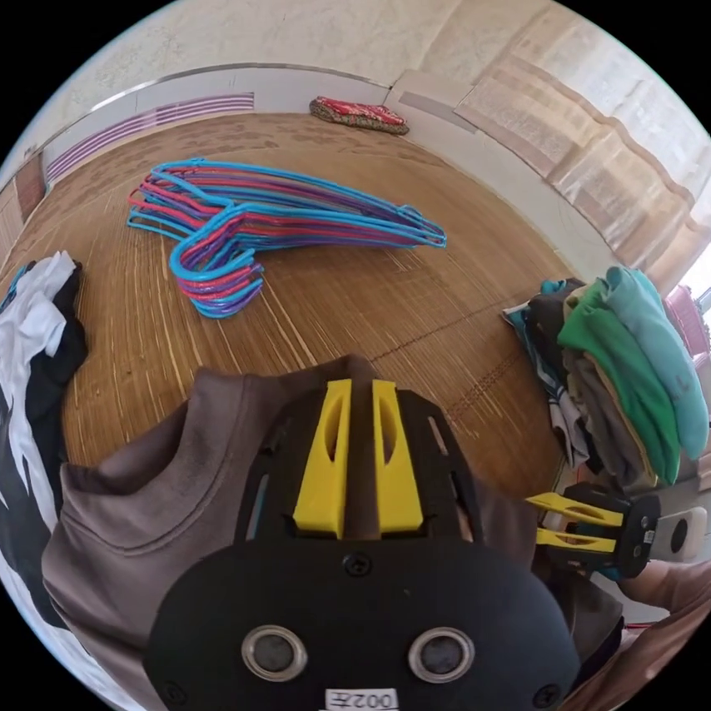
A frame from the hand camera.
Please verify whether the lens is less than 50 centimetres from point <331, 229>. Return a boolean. true
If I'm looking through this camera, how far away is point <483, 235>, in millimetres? 553 millimetres
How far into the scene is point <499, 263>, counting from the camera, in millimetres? 491 millimetres
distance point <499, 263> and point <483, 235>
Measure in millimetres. 126 millimetres
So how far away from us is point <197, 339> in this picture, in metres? 0.200 metres
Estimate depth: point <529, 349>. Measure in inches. 13.3 inches
